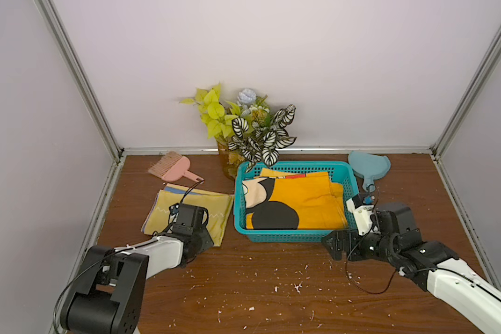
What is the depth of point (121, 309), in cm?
47.4
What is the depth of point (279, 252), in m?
0.98
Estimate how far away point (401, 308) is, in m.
0.87
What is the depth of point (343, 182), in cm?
106.0
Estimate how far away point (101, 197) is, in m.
1.18
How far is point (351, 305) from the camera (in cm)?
87.9
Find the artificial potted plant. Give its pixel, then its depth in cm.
(251, 129), 93.2 cm
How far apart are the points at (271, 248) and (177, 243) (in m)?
0.37
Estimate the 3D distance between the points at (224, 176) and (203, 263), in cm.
32.6
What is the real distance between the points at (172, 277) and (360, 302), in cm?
50.9
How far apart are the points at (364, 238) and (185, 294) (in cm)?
49.0
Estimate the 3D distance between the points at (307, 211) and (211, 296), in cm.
36.0
